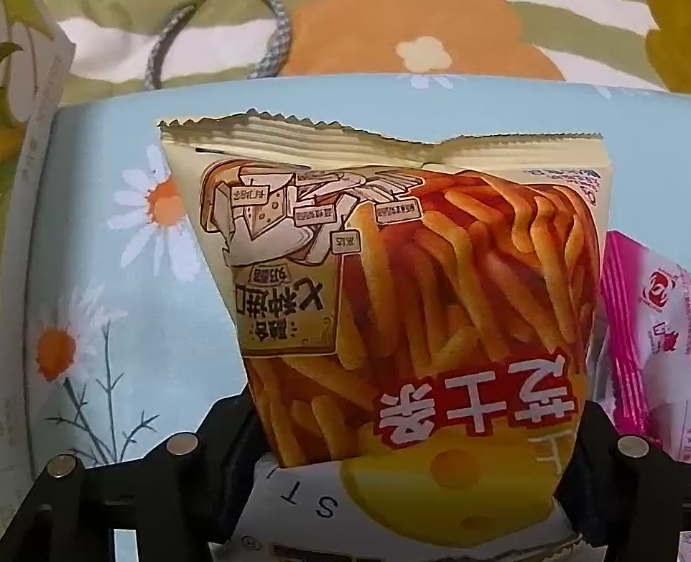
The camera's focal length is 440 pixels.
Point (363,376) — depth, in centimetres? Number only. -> 7.0
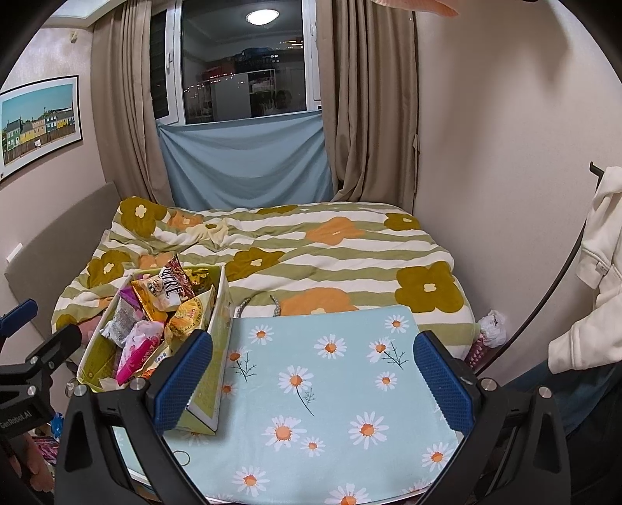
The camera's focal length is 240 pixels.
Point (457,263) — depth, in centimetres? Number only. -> 104.0
